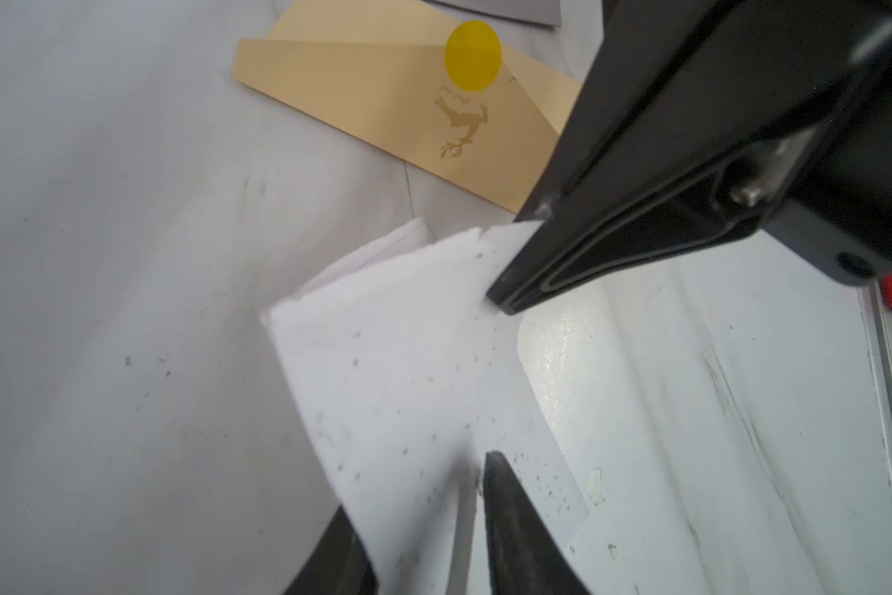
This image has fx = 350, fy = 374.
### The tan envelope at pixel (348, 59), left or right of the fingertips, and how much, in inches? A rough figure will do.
Best guess: 2 in to the left.

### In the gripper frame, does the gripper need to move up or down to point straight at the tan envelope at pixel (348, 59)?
Shift up.

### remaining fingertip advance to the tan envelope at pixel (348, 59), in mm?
157 mm in the pointing direction.

